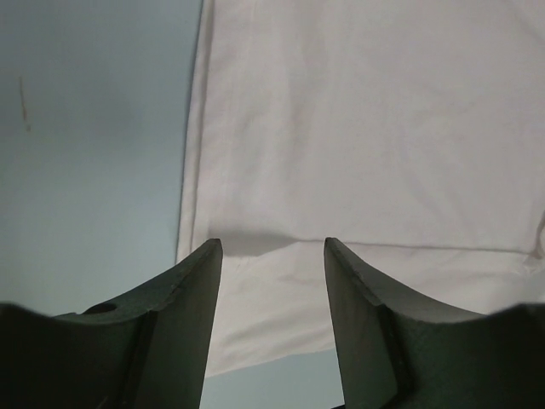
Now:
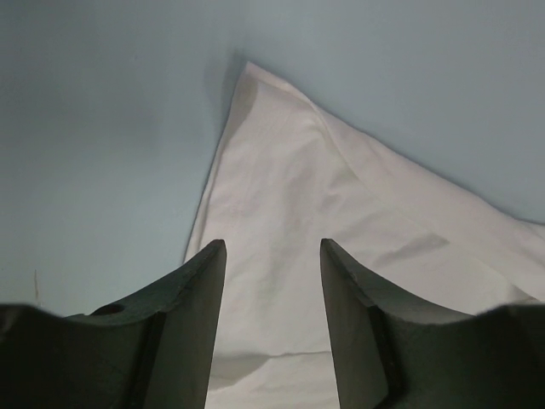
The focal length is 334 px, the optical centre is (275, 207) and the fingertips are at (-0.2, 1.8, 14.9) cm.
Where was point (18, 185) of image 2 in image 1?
out of view
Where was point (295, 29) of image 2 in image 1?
out of view
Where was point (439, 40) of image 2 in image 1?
out of view
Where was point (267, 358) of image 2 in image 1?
[294, 241]
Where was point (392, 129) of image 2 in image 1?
out of view
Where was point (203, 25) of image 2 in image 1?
out of view
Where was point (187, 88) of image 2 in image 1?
out of view
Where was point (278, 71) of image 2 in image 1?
out of view
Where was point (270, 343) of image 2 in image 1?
[296, 222]
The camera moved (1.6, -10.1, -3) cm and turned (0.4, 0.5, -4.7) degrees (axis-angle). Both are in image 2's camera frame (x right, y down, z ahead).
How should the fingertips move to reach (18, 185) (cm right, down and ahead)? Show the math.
Same point in image 1: out of view, so can't triangulate
Estimated depth: about 16.0 cm
Right of the camera: about -12.5 cm
Down from the camera: about -1.1 cm
From the fingertips = (right, down, depth) - fingertips = (-12.5, -1.1, 16.0) - (-0.2, 1.8, 14.9) = (-12.3, -2.9, 1.1) cm
If I closed now, would that point be between the fingertips? no
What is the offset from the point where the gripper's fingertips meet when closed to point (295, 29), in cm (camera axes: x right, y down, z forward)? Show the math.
Same point in image 1: out of view, so can't triangulate
Estimated depth: about 17.8 cm
Right of the camera = (x - centre x) * depth / focal length = (295 - 275) * 17.8 / 334 = 1.1 cm
Down from the camera = (y - centre y) * depth / focal length = (29 - 207) * 17.8 / 334 = -9.5 cm
From the fingertips = (right, down, depth) - fingertips = (1.1, -9.5, 17.8) - (-0.2, 1.8, 14.9) = (1.3, -11.3, 2.9) cm
If I closed now, would that point be between the fingertips? no
